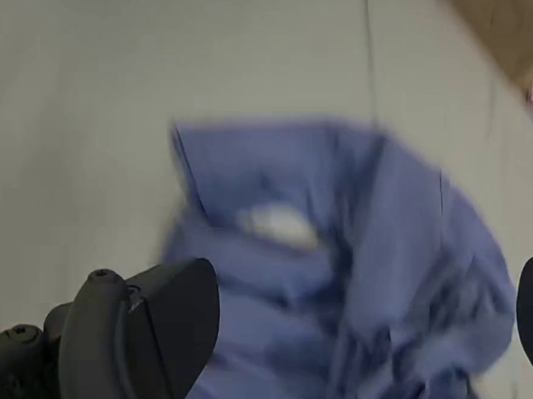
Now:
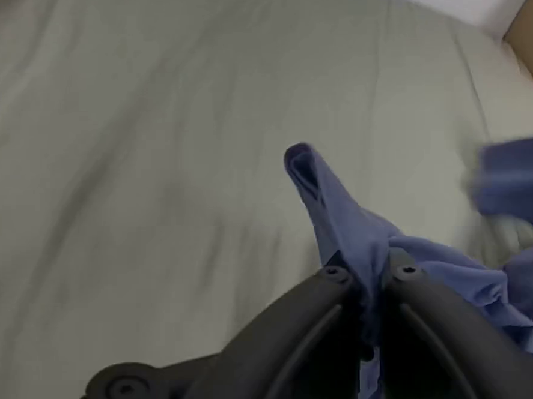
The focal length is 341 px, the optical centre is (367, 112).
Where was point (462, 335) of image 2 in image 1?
on the gripper
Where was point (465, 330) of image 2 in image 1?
on the gripper
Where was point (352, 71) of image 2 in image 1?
[220, 13]
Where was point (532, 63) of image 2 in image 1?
out of view
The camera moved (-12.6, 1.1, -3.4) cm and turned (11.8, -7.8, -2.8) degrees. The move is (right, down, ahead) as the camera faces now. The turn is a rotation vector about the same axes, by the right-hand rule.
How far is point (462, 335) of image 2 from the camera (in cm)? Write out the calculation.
Match in image 1: it moves with the camera, so can't triangulate
Depth ≈ 6.2 cm
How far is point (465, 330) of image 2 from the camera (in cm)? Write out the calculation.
Match in image 1: it moves with the camera, so can't triangulate
Depth ≈ 6.3 cm
